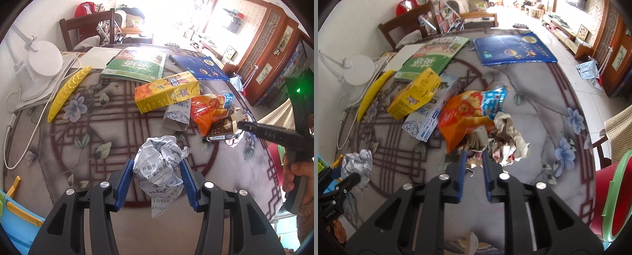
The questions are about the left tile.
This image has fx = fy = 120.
Camera-wise, the crumpled white printed paper ball near (160,169) or the yellow carton near (167,91), which is closer?
Answer: Looks like the crumpled white printed paper ball.
Is the distance from the camera to the yellow strip near (66,92) greater than the distance to the surface at (158,219)?
Answer: yes
From the viewpoint of this shot, is the surface at (152,221) under 30 cm away?
Answer: yes
Where along the depth axis is the surface at (150,141), counting from the camera?
Answer: I'd say 11.2 cm.
Estimate how far from the lens the surface at (85,222) is.
Answer: Close to 13.4 cm.
How far away does the surface at (120,69) sit from the point where this was shot?
Answer: It's roughly 32.2 cm from the lens.
Give me the depth of the surface at (190,157).
Answer: That's 23.5 cm.
distance from camera to the surface at (196,173)?
Answer: Its depth is about 9.2 cm.
